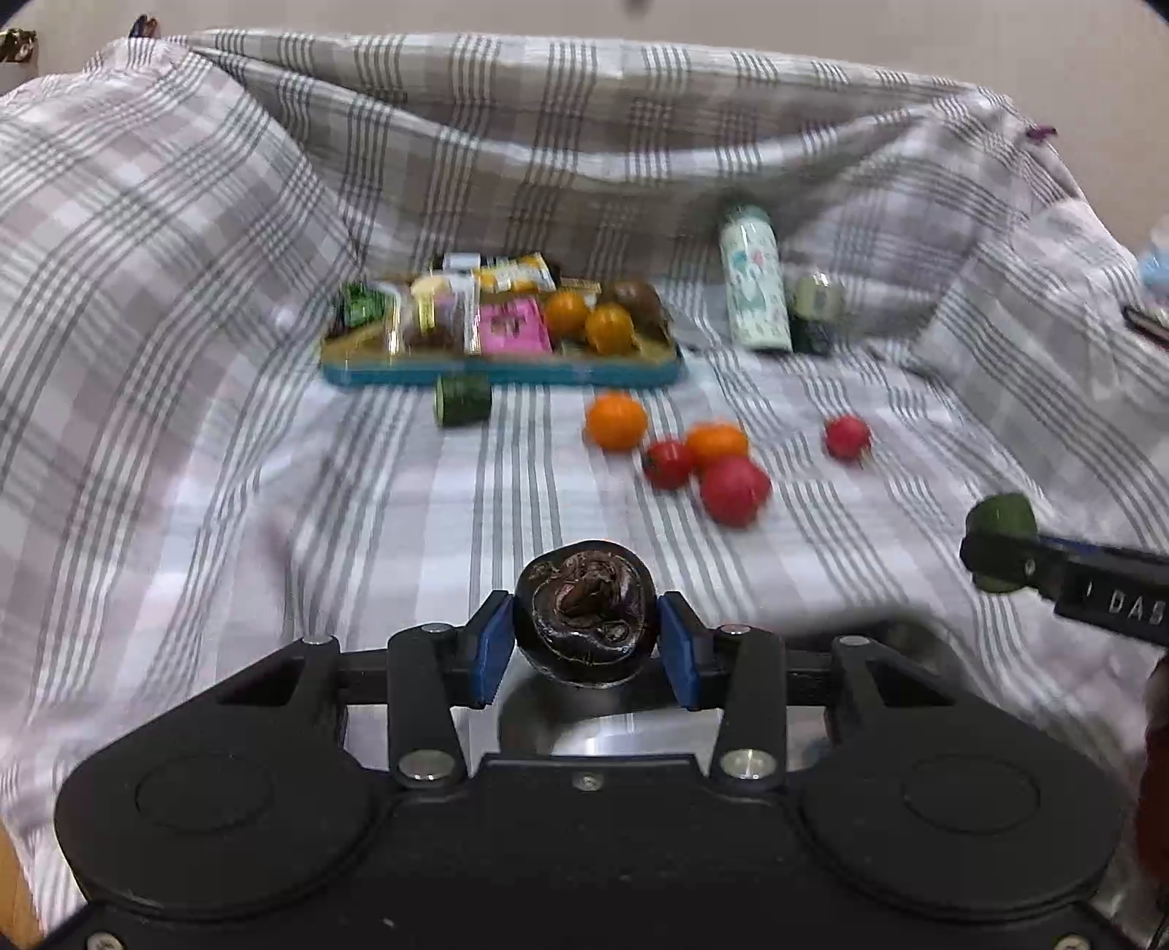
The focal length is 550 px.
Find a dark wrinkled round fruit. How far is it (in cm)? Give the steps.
Pixel: (585, 622)
Edges: (586, 541), (586, 688)
Size in the image = 688 - 541 = 147 px
Actual size ≈ 4.0 cm
Depth = focal length * actual size / size in the image = 550 * 4.0 / 147 = 15.0 cm
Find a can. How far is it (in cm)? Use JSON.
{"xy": [817, 311], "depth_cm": 55.6}
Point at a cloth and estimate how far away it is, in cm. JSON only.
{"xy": [220, 439], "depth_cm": 32.1}
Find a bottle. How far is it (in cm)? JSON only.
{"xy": [755, 287], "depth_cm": 53.9}
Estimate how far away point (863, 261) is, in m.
0.560
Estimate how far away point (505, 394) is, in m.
0.416
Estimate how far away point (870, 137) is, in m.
0.481
